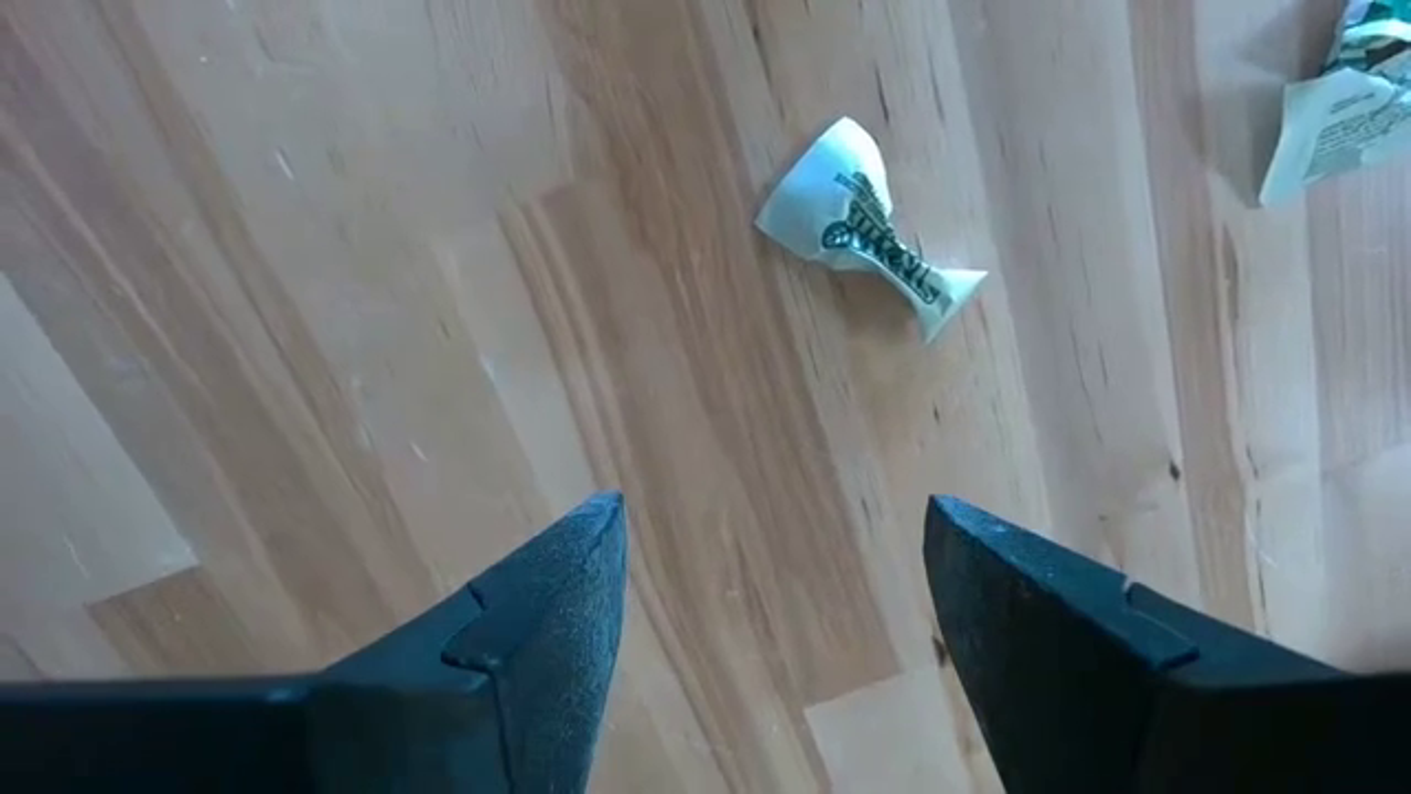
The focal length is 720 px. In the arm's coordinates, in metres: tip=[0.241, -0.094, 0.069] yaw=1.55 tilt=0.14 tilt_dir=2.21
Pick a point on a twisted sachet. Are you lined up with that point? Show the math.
Twisted sachet: at (869, 228)
Spot straight below the gripper: (720, 384)
Error right in the picture ≈ 0.035 m
Error up in the picture ≈ 0.041 m
Picture right, in the arm's axes = (cos(yaw), sin(yaw)) = (cos(1.55), sin(1.55)) = (0.021, 1.000)
Picture up, in the arm's axes = (-sin(yaw), cos(yaw)) = (-1.000, 0.021)
Move = error right * picture right + error up * picture up = 0.035 * (0.021, 1.000) + 0.041 * (-1.000, 0.021) = (-0.040, 0.036) m
New position = tip + move = (0.241, -0.094) + (-0.040, 0.036) = (0.201, -0.058) m
Distance to move = sqrt((-0.040)^2 + 0.036^2) = 0.054 m
Lined up (within 0.02 m)? 0.054 >= 0.02, so no
